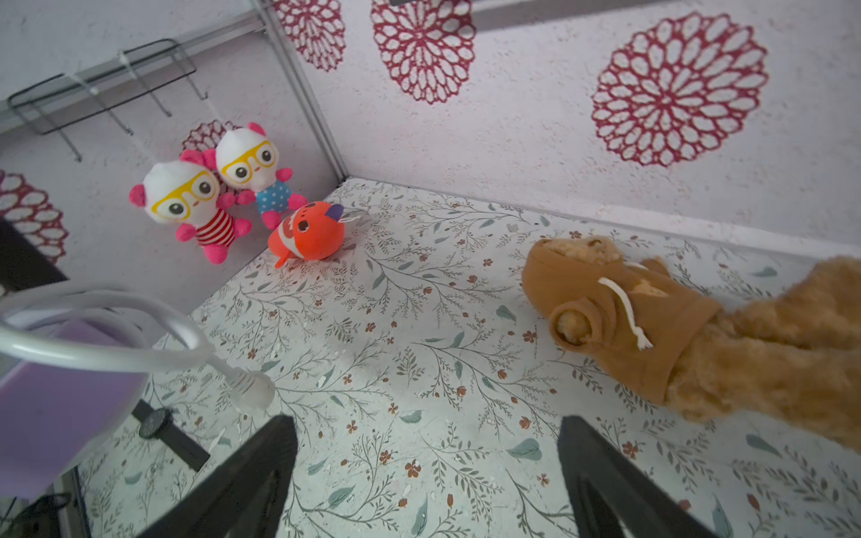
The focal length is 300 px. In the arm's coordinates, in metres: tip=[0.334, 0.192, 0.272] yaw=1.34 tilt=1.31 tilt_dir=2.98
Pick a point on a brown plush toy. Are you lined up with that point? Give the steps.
Brown plush toy: pixel (772, 357)
Where the gripper would land if lowered vertically: below the image
Gap right in the image ≈ 0.218 m
Gap up in the image ≈ 0.085 m
Image right, in the arm's axes = (cos(yaw), sin(yaw)) = (cos(1.34), sin(1.34)) = (0.229, 0.973)
Image up, in the arm's axes = (-sin(yaw), cos(yaw)) = (-0.973, 0.229)
Move = gap right × image right + gap up × image up = 0.218 × (0.229, 0.973) + 0.085 × (-0.973, 0.229) = (-0.033, 0.232) m
Target = tip + move = (0.334, 0.192) + (-0.033, 0.232) = (0.301, 0.424) m
Distance to move = √((-0.033)² + 0.232²) = 0.234 m
Lined up (within 0.02 m)? 0.234 ≥ 0.02, so no
